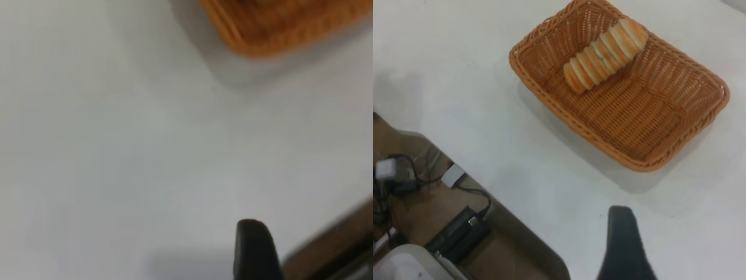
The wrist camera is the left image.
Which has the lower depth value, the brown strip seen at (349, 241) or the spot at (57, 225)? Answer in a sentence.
Of the brown strip seen at (349, 241) and the spot at (57, 225), the shallower in depth is the spot at (57, 225).
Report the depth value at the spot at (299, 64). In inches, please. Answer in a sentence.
Seen from the camera, the spot at (299, 64) lies at a depth of 19.4 in.
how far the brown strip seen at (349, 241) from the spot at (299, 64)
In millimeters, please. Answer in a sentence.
In the real scene, the brown strip seen at (349, 241) and the spot at (299, 64) are separated by 962 mm, point to point.
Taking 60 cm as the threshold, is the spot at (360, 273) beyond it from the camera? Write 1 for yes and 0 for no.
1
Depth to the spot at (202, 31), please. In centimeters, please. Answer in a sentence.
From the lens, the spot at (202, 31) is about 50.3 cm away.
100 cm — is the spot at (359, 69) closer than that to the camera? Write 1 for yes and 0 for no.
1
